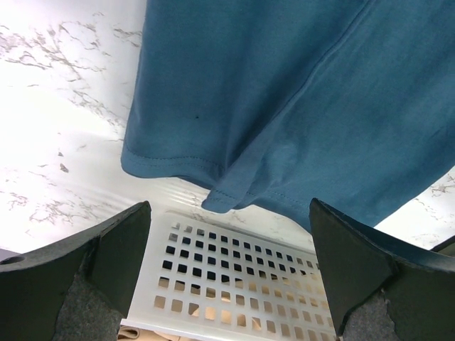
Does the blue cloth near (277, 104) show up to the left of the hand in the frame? no
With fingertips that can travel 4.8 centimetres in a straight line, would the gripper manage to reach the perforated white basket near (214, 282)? no
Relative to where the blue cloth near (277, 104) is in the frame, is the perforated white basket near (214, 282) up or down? down
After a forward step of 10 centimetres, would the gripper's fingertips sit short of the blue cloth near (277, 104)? no
